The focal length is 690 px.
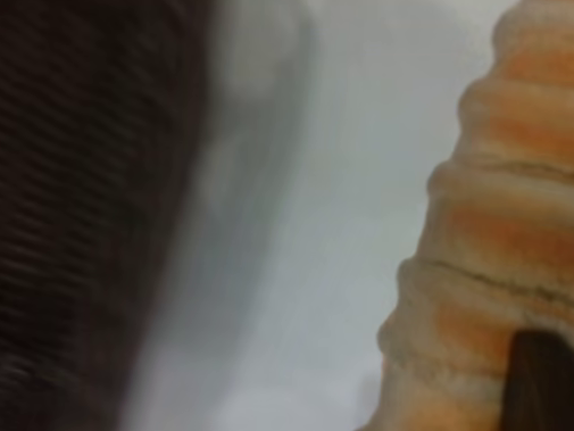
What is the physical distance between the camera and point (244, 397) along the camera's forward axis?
10.47 inches

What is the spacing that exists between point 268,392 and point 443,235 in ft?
0.508

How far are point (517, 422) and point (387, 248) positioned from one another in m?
0.143

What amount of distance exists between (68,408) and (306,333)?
9.9 cm

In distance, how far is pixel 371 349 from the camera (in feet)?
0.844

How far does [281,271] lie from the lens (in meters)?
0.265

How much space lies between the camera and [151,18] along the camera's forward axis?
0.880ft

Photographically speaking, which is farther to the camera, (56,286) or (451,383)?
(56,286)

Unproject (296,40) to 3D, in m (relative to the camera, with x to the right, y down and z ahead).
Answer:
(0.004, -0.067, 0.265)

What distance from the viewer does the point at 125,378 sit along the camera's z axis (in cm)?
27.4

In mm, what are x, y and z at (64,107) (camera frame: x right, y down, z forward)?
(-86, -42, 271)

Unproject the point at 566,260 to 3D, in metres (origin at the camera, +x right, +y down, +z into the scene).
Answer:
(0.047, 0.008, 0.117)

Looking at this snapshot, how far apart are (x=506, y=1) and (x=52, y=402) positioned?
0.230m

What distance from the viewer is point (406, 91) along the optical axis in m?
0.257

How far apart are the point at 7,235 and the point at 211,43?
0.361 feet

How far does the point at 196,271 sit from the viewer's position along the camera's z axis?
27.2cm

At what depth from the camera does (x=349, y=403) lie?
25.8cm

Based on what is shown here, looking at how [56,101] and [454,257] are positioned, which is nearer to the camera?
[454,257]

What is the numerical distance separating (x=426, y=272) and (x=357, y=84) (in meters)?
0.145

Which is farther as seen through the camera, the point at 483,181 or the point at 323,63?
the point at 323,63

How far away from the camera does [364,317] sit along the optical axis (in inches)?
10.17
